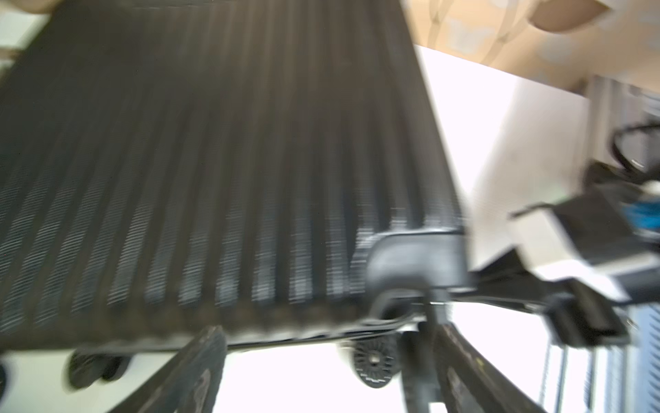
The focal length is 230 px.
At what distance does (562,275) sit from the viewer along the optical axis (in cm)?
13.3

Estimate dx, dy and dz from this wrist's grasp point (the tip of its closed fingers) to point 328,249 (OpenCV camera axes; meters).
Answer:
(-0.001, -0.025, 0.047)

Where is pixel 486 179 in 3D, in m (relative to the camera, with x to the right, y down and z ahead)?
(0.262, -0.041, 0.384)

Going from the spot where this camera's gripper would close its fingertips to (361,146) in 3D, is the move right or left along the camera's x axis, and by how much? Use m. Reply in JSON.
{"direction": "right", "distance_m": 0.022}

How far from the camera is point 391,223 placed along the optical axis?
0.140 meters

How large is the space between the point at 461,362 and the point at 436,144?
0.123 m

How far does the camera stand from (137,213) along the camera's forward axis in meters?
0.158

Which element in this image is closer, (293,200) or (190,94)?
(293,200)

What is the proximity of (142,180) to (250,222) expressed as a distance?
8.8cm

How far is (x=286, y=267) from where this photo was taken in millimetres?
141

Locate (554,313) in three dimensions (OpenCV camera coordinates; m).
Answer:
(0.190, 0.085, 0.193)

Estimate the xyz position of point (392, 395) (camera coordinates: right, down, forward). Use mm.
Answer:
(76, 215, 277)

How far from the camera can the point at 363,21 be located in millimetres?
211

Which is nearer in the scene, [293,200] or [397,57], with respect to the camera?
[293,200]

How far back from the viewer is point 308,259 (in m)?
0.141

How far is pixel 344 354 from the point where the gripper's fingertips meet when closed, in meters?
0.238

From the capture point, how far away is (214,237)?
0.149 metres

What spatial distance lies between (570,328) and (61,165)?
0.415 meters

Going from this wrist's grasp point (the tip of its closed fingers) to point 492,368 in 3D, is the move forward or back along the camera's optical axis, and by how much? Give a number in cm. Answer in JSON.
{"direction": "back", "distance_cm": 2.6}

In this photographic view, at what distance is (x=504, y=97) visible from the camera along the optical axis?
0.455m

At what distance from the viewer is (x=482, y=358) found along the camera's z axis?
73 millimetres

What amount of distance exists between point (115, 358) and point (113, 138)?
25.0 cm

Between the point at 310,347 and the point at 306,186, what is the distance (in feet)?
0.764

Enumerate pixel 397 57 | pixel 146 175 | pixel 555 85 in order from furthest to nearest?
1. pixel 555 85
2. pixel 397 57
3. pixel 146 175

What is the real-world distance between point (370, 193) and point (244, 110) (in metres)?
0.118

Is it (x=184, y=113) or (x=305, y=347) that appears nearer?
(x=184, y=113)

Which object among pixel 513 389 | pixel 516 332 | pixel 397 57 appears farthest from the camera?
pixel 516 332
